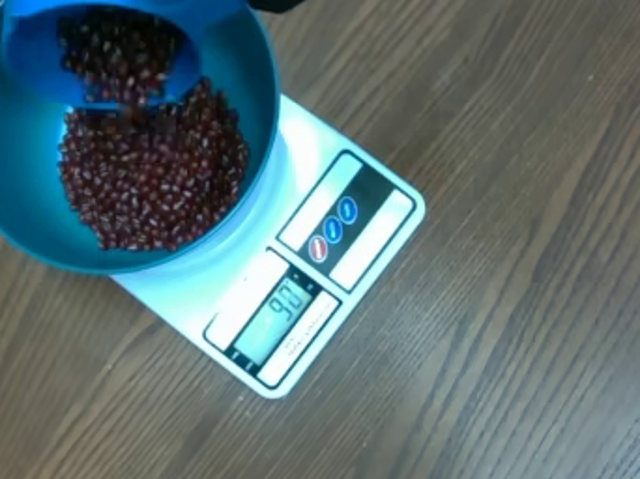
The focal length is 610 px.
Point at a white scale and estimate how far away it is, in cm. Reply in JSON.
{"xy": [259, 294], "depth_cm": 36.4}
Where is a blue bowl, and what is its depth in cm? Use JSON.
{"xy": [8, 124], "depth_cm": 33.6}
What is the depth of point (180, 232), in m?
0.346
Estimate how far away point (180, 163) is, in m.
0.344
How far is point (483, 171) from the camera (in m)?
0.368
